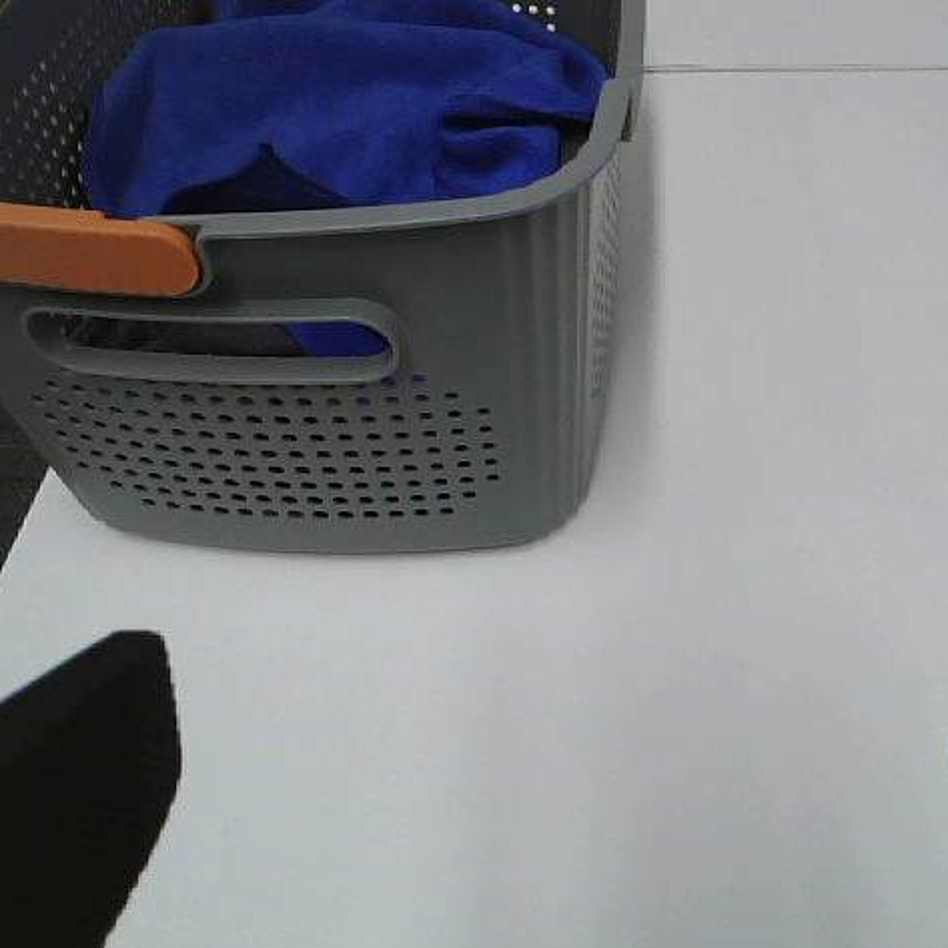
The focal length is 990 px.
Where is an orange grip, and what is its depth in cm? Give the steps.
Position in the image: (53, 249)
Edge pixels: (60, 289), (69, 209)
Size in pixels = √((69 − 60)² + (289 − 209)²) = 81 px
Physical size ≈ 2.5 cm
Distance = focal length × physical size ÷ size in pixels = 990 × 2.5 ÷ 81 = 30.6 cm
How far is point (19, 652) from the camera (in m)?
0.40
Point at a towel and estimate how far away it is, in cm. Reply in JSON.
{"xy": [355, 103], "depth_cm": 53.2}
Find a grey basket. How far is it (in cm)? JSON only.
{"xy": [335, 429], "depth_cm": 35.5}
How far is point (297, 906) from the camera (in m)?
0.34
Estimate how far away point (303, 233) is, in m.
0.28
